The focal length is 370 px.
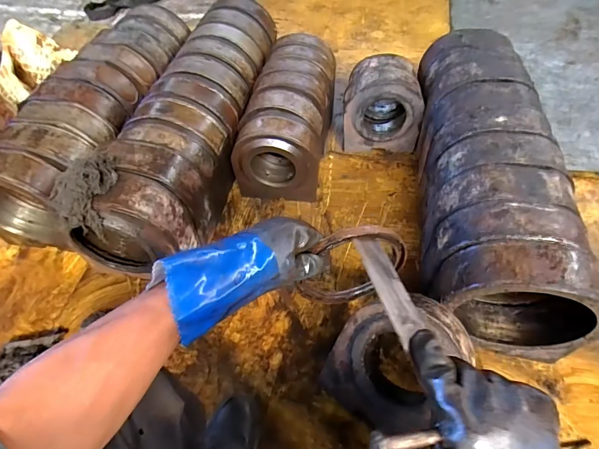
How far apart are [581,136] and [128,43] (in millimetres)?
1507

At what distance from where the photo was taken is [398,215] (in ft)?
3.589

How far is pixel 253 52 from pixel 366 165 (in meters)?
0.554

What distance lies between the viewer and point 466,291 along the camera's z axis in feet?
2.215

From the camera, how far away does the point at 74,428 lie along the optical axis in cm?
29.9

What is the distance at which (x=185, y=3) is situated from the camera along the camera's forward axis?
2.032 m

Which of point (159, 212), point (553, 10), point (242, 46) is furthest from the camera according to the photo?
point (553, 10)

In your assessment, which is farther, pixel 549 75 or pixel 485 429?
pixel 549 75

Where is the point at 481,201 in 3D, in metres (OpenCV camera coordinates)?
(0.365, -0.047, 0.742)

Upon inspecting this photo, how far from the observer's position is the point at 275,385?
0.817 m

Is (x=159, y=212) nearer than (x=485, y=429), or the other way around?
(x=485, y=429)

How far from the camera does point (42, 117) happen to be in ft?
3.128

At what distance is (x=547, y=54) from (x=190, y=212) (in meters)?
1.660

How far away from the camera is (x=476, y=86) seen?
3.124 ft

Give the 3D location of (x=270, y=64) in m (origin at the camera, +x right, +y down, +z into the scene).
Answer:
(-0.092, -0.514, 1.187)

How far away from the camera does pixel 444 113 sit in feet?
3.177

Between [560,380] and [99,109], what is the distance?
1330mm

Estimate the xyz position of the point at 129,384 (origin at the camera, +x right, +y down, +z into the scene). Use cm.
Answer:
(-15.3, 14.4, 33.2)

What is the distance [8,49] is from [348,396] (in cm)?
154.1

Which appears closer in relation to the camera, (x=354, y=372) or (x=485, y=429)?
(x=485, y=429)

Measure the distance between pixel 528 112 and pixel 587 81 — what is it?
0.887 m

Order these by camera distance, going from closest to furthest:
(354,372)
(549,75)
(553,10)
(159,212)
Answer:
(354,372)
(159,212)
(549,75)
(553,10)

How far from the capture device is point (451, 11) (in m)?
1.857
